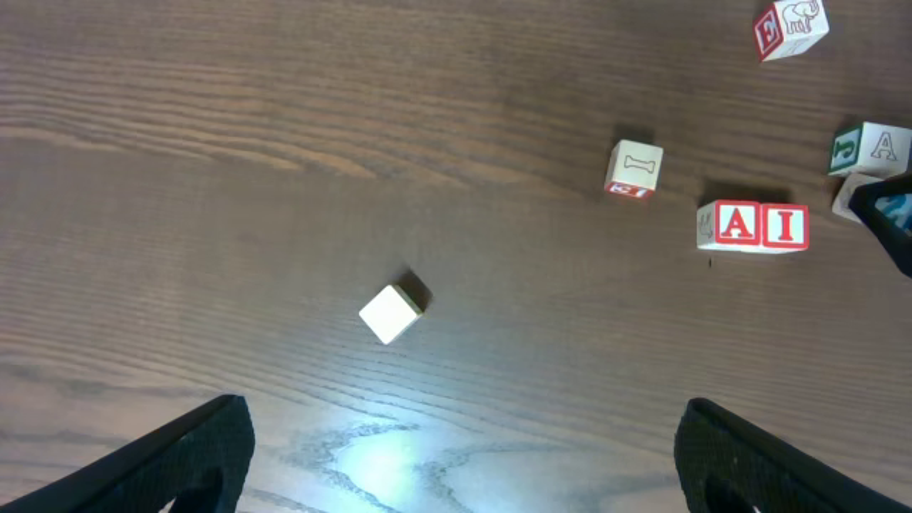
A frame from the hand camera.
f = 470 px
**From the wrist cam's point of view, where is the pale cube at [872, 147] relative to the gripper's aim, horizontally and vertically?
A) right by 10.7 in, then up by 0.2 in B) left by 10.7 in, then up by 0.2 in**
A

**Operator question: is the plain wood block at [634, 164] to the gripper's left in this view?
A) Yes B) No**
B

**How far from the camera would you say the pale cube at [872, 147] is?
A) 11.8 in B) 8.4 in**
A

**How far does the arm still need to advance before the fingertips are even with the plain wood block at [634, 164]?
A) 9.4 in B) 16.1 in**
A

